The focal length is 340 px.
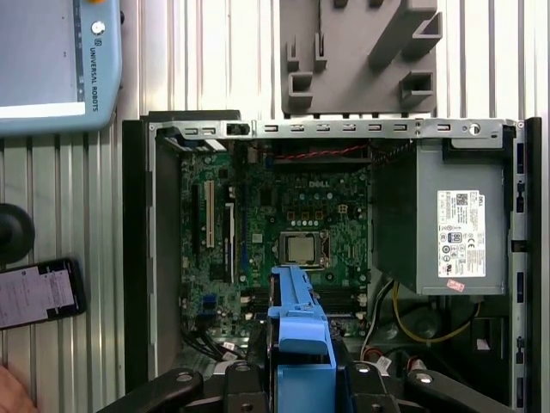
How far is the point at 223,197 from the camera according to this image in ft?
1.44

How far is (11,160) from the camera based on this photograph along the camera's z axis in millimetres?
465

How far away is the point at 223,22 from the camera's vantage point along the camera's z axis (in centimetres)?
45.9

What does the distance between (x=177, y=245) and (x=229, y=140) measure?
0.18 meters

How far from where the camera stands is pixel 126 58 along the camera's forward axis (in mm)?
462

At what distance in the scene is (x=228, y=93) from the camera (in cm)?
45.9

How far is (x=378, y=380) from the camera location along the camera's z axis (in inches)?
4.13

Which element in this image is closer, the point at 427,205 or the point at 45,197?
the point at 427,205

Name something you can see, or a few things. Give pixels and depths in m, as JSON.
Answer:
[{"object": "grey power supply", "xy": [439, 224], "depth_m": 0.301}]

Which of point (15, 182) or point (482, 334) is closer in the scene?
point (482, 334)

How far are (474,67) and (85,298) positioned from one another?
61.6 cm

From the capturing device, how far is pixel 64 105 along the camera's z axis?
1.413ft

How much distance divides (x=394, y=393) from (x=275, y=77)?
1.395ft

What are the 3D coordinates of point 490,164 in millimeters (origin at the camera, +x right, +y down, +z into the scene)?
(192, -40, 300)

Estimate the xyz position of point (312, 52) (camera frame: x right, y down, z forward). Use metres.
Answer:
(0.050, -0.211, 0.452)

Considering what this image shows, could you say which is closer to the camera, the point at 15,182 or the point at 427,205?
the point at 427,205

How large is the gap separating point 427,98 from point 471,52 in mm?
89

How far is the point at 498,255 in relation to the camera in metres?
0.30
